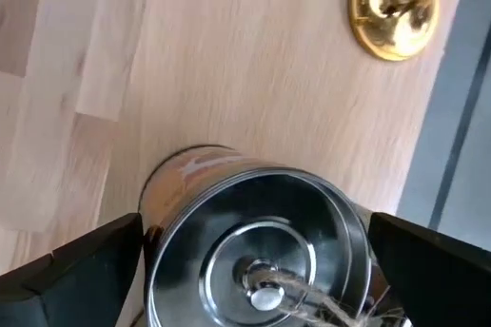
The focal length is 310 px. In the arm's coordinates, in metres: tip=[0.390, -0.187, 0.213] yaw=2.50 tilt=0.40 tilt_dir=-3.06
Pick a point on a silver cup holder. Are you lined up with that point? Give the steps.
Silver cup holder: pixel (256, 251)
Spot straight below the gripper: (264, 225)
Gap right in the image ≈ -0.006 m
Gap up in the image ≈ -0.006 m
Image right, in the arm's axes = (cos(yaw), sin(yaw)) = (cos(2.50), sin(2.50)) = (-0.801, 0.598)
Image up, in the arm's axes = (-sin(yaw), cos(yaw)) = (-0.598, -0.801)
Move = gap right × image right + gap up × image up = -0.006 × (-0.801, 0.598) + (-0.006) × (-0.598, -0.801) = (0.008, 0.001) m
Goal = tip + move = (0.390, -0.187) + (0.008, 0.001) = (0.398, -0.186) m
Length of the move = √(0.008² + 0.001²) = 0.008 m
Lined up (within 0.02 m)? 0.008 < 0.02, so yes
